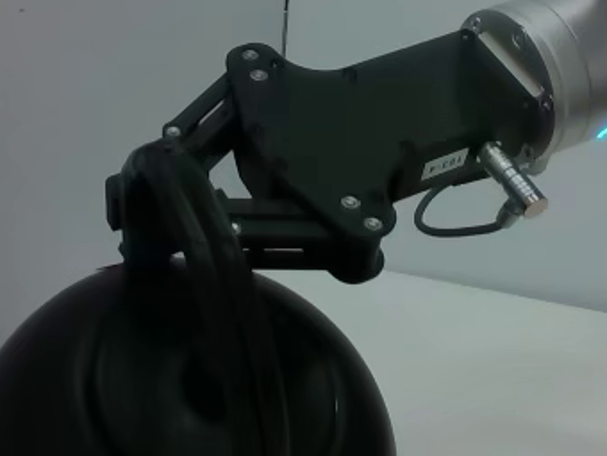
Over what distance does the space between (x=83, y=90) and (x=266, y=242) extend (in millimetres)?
375

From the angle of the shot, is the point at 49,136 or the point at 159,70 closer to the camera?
the point at 49,136

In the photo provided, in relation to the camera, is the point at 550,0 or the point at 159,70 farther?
the point at 159,70

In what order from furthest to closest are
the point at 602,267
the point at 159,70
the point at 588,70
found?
the point at 602,267, the point at 159,70, the point at 588,70

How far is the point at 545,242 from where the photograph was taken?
0.837m

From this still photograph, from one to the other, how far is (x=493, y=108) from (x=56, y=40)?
0.343 meters

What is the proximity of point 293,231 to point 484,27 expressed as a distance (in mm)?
100

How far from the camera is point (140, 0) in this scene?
0.675 metres

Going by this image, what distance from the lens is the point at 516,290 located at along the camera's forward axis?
0.853m

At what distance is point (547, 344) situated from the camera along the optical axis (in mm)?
738

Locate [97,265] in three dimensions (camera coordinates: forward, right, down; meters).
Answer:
(0.683, -0.130, 0.024)

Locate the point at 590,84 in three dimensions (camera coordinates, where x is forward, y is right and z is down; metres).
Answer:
(0.334, 0.087, -0.044)

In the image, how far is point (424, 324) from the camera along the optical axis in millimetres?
760

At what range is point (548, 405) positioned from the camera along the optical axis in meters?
0.637

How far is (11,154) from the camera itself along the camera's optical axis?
58.9 cm

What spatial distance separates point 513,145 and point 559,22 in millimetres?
40

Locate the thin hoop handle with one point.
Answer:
(229, 294)

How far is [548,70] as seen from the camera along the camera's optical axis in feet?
1.074
